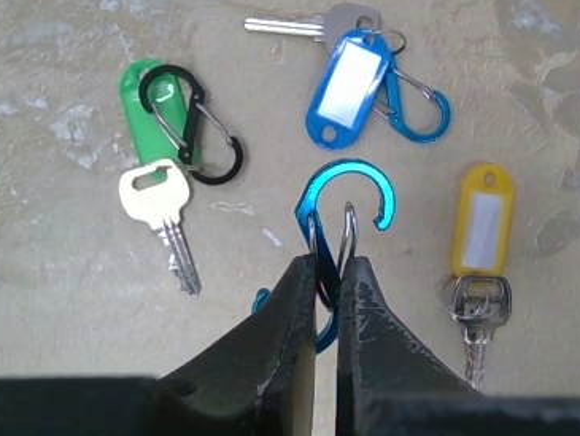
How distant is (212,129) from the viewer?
24.4 centimetres

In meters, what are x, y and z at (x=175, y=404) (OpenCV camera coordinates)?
(-0.007, 0.011, 0.040)

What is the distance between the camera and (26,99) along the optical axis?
0.247m

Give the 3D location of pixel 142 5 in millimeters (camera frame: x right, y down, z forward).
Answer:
(-58, -83, 245)

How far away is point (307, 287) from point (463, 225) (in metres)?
0.136

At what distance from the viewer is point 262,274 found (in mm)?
245

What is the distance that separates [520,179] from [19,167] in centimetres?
19.5

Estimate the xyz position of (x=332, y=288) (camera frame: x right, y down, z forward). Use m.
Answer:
(0.009, 0.014, 0.125)

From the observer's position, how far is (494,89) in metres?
0.241

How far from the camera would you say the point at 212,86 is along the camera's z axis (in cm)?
24.5

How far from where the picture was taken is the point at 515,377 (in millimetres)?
242

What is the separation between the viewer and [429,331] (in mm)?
243

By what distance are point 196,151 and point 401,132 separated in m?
0.080

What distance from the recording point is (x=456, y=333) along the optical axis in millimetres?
243

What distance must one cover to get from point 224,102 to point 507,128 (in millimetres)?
114

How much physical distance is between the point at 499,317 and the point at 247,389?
18.7cm

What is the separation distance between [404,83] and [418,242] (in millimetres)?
64

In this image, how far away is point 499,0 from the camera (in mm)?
241
